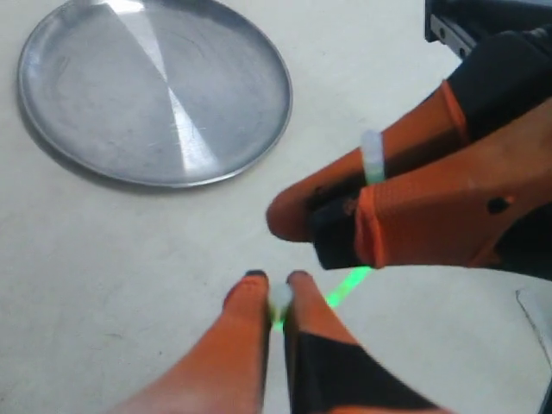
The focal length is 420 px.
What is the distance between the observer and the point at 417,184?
0.352ft

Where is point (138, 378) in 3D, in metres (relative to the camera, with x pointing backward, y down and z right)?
(-0.304, 0.135, -0.096)

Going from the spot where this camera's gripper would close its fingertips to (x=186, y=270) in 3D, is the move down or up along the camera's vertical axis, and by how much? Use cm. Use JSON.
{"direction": "down", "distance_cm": 3.6}

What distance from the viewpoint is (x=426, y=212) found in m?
0.10

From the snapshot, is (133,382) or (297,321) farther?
(133,382)

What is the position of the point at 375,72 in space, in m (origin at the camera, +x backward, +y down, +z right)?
(-0.534, -0.145, 0.127)

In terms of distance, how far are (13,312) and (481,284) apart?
0.40 meters

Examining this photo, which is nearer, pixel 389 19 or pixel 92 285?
pixel 92 285

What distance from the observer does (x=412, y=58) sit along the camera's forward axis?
565 millimetres

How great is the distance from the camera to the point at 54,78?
0.41 metres

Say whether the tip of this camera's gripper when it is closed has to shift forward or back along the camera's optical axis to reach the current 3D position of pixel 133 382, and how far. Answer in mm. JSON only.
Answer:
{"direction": "forward", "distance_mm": 182}

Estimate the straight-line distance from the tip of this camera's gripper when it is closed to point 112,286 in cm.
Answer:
25.0

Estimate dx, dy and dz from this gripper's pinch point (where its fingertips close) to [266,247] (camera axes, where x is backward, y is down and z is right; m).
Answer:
(-0.259, 0.021, -0.008)

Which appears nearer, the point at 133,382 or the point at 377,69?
the point at 133,382

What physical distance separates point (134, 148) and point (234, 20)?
21.0 centimetres

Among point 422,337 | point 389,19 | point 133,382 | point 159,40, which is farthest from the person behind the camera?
point 389,19

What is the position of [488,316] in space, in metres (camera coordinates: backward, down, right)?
(-0.397, 0.119, 0.198)

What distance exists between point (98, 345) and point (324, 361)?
0.930 ft

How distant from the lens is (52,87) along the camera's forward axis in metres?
0.40

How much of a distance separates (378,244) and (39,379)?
28.2 centimetres

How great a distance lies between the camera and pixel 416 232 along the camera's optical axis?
109 millimetres

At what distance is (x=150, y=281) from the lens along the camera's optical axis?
33.9 centimetres

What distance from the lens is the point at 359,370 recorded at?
0.07 meters

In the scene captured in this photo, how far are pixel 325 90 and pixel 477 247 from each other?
1.346 feet

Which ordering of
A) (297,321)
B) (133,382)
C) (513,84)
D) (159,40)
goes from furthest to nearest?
(159,40) → (133,382) → (513,84) → (297,321)

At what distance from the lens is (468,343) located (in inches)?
14.90

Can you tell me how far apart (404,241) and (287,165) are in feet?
1.05
